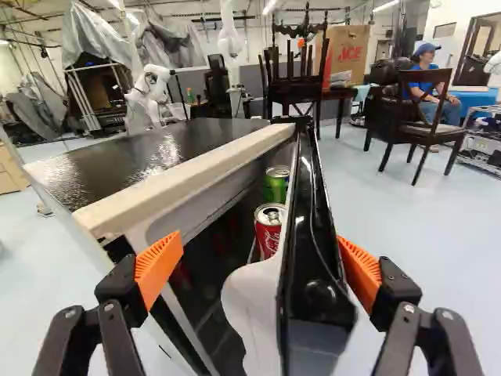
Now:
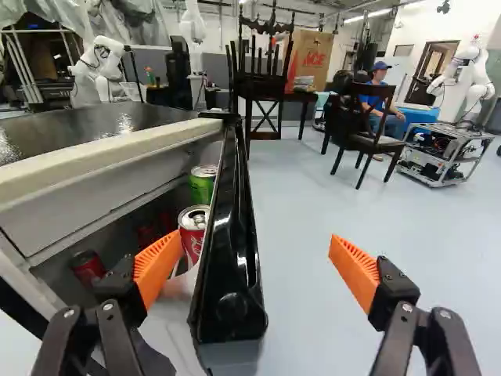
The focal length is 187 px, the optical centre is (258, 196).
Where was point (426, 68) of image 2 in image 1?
[474, 46]
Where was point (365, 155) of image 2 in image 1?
[419, 147]
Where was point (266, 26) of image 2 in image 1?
[299, 29]
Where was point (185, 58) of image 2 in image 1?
[222, 74]
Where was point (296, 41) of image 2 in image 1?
[331, 38]
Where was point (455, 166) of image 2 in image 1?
out of view
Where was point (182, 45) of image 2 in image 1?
[218, 62]
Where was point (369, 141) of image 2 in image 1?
[424, 131]
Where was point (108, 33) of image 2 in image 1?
[151, 61]
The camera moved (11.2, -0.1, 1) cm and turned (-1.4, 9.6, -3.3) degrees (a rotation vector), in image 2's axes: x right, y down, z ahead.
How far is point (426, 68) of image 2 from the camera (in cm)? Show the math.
Match in image 1: (474, 46)
Lens distortion: too large to triangulate
Depth by eye ~ 479.1 cm
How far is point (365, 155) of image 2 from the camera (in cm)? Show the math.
Match in image 1: (419, 147)
Lens distortion: small
Without the rotation = (419, 147) rotated by (1.4, -9.6, 3.3) degrees = (374, 156)
Disparity in x = 374 - 365 = 9 px, too small to triangulate
Depth by eye ~ 257.2 cm
